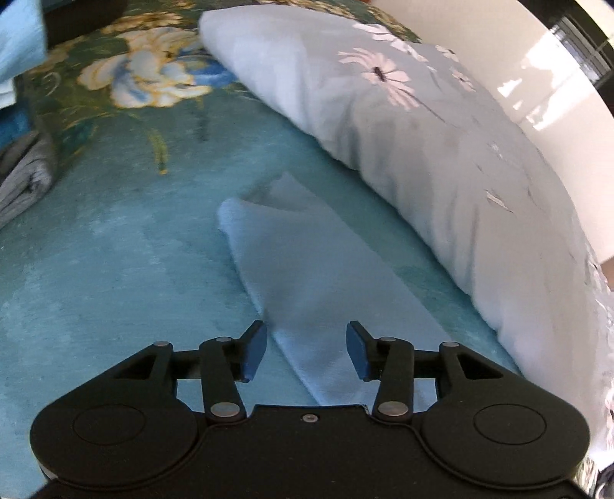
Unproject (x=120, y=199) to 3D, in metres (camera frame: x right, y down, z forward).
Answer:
(-0.134, -0.039, 0.166)

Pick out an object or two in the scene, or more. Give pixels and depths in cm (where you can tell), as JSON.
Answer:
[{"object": "white headboard", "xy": [518, 77], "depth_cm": 86.6}, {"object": "teal floral bedspread", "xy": [115, 250], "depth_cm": 15.2}, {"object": "light blue garment", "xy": [307, 269], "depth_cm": 20.4}, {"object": "grey striped garment", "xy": [23, 180]}]

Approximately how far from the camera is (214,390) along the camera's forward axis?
0.066m

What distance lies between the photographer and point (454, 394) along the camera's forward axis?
6.0 centimetres

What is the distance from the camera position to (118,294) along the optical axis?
0.142 meters

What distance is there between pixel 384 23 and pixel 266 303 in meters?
1.064

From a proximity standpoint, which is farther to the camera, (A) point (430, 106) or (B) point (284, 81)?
(A) point (430, 106)

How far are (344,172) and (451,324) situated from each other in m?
0.184

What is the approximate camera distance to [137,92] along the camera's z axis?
0.691 feet

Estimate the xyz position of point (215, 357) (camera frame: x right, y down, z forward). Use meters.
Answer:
(-0.031, 0.033, 0.084)

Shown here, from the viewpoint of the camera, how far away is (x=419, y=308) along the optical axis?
0.220m

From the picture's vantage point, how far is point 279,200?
0.736 ft

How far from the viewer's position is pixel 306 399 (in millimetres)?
166

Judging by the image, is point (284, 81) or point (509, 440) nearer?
point (509, 440)

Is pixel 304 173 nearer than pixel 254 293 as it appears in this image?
No

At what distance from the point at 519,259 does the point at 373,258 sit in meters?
0.216

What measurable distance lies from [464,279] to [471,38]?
53.65 inches

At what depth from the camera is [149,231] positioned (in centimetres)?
16.8
